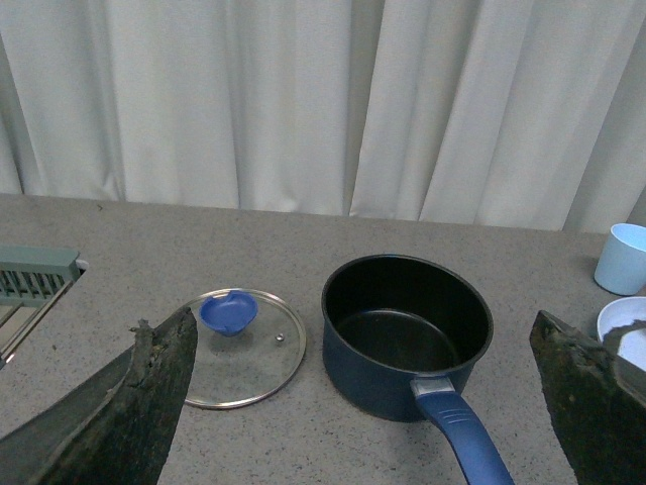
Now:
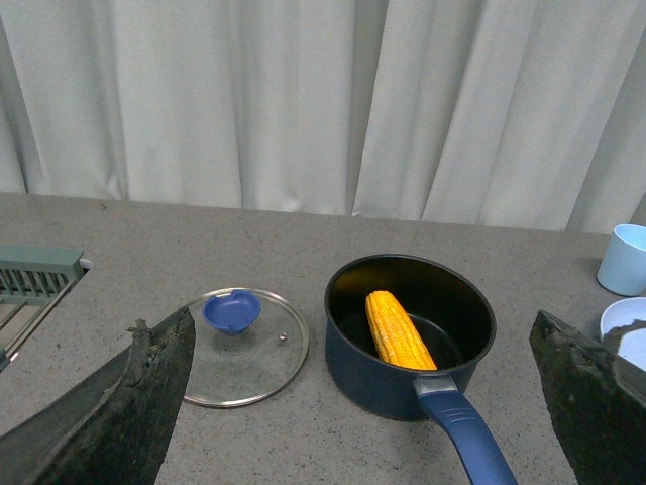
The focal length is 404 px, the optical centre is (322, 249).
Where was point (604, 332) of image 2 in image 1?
[602, 332]
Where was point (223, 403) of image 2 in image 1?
[220, 404]
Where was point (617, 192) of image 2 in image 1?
[614, 191]
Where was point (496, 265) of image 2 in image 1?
[493, 264]
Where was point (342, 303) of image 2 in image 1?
[339, 304]
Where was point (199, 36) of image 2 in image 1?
[195, 36]
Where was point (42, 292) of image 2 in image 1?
[39, 293]
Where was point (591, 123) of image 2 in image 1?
[588, 123]
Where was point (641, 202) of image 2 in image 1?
[638, 201]
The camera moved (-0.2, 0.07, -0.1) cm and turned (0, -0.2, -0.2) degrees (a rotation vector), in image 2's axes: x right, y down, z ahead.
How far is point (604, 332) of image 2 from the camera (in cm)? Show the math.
In image 1: (602, 332)
Lens distortion: small
Without the rotation = (602, 332) rotated by (0, 0.2, 0.2) degrees = (604, 333)
Parallax in y = 333 - 332 = 1 px, too small to triangulate
Estimated depth ~ 49.1 cm
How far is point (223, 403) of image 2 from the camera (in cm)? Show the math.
In image 1: (220, 404)
Lens distortion: small
Without the rotation = (220, 404) rotated by (0, 0.2, 0.2) degrees = (221, 404)
Parallax in x = 221 - 223 = -2 px, too small to triangulate
Estimated depth ~ 38.9 cm
